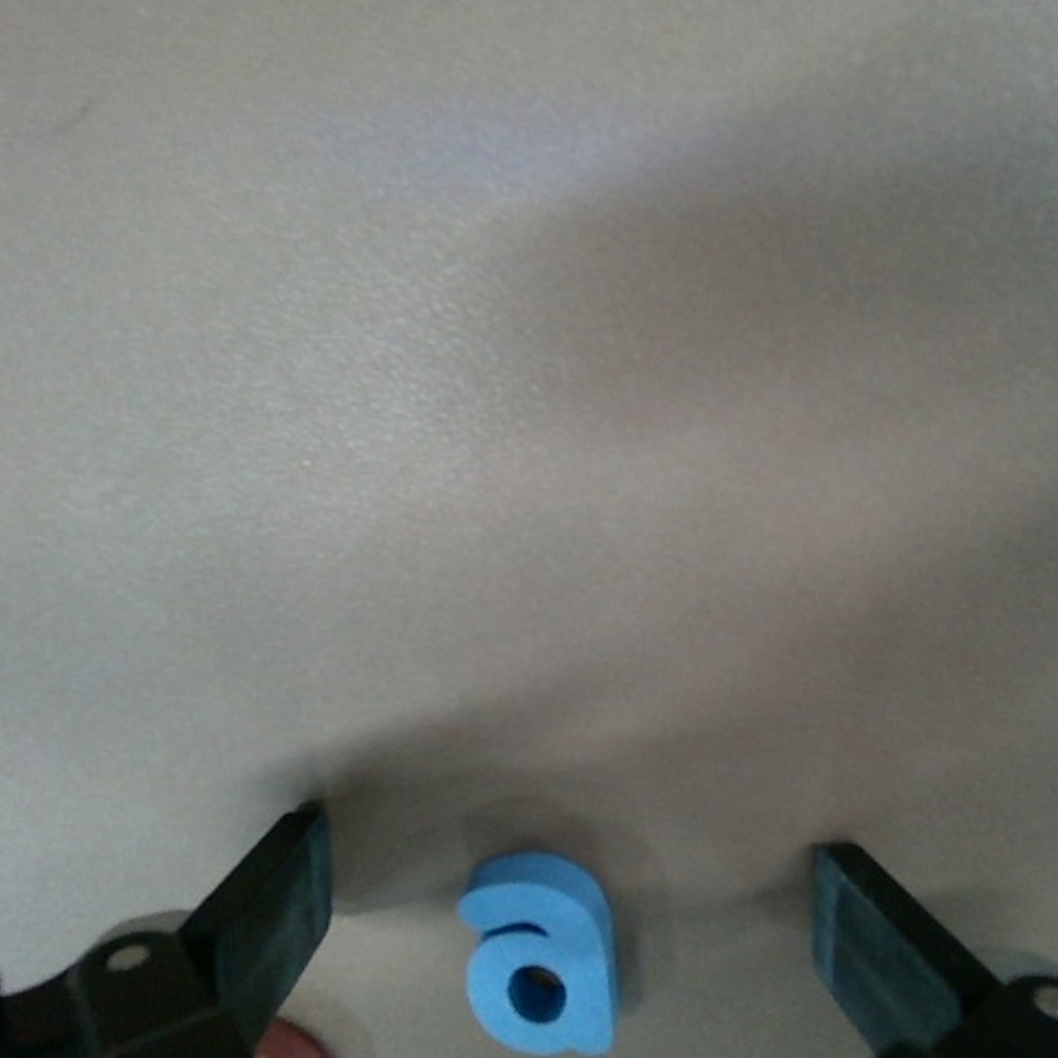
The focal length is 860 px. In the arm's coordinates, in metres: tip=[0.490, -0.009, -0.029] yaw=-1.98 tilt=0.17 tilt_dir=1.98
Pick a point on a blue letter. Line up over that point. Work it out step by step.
Blue letter: at (545, 955)
Spot straight below the gripper: (581, 861)
Error right in the picture ≈ -0.001 m
Error up in the picture ≈ 0.001 m
Picture right, in the arm's axes = (cos(yaw), sin(yaw)) = (cos(-1.98), sin(-1.98)) = (-0.398, -0.917)
Picture up, in the arm's axes = (-sin(yaw), cos(yaw)) = (0.917, -0.398)
Move = error right × picture right + error up × picture up = -0.001 × (-0.398, -0.917) + 0.001 × (0.917, -0.398) = (0.001, 0.001) m
Target = tip + move = (0.490, -0.009) + (0.001, 0.001) = (0.491, -0.008) m
Length of the move = √(0.001² + 0.001²) = 0.001 m
Lined up to begin with (within 0.02 m)? 0.001 < 0.02, so yes
